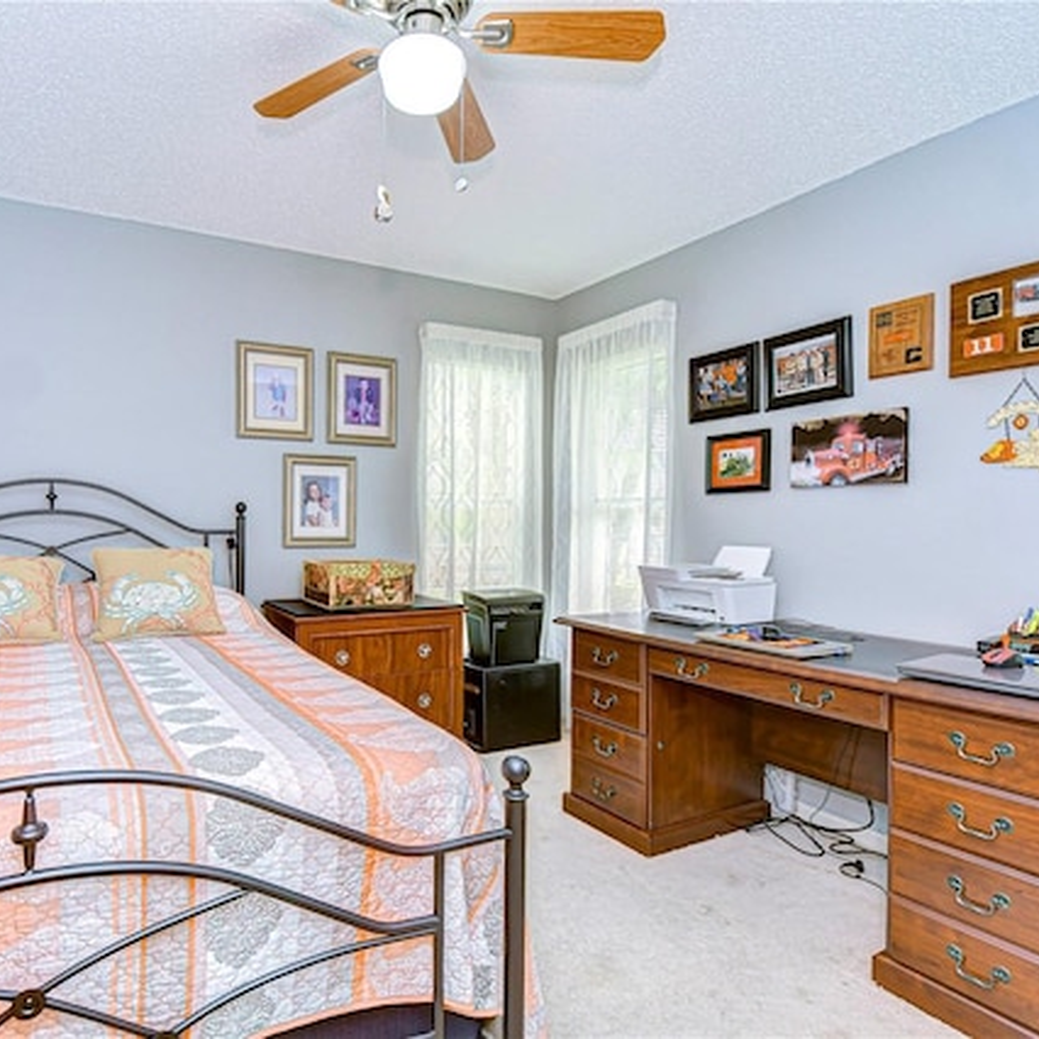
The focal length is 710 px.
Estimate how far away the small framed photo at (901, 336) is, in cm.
253.3
